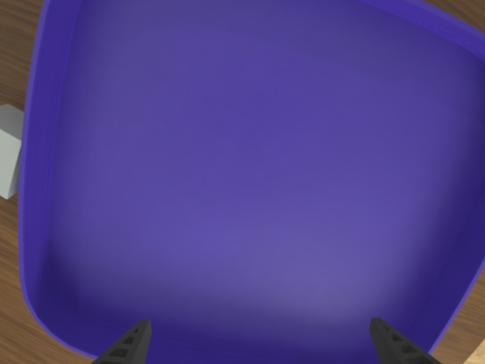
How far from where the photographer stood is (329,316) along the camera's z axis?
0.25 meters

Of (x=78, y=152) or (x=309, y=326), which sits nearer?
(x=78, y=152)

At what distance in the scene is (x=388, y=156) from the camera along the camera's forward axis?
212mm

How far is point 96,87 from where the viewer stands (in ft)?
0.65

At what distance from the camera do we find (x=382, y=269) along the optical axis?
0.24m

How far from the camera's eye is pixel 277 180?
8.53 inches

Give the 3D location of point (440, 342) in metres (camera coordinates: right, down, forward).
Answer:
(0.171, 0.137, 0.267)

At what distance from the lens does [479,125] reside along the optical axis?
0.20m

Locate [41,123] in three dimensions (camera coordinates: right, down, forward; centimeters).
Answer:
(-11.1, -3.3, 18.3)

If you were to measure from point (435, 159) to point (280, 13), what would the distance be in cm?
12.9

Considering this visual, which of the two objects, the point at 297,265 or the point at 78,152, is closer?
the point at 78,152

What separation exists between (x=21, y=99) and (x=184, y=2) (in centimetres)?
11.8

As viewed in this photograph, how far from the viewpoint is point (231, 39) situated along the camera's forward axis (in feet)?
0.63

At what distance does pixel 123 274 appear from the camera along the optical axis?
0.24 metres

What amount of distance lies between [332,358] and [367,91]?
0.657 ft

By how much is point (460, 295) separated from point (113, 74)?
25.6 cm
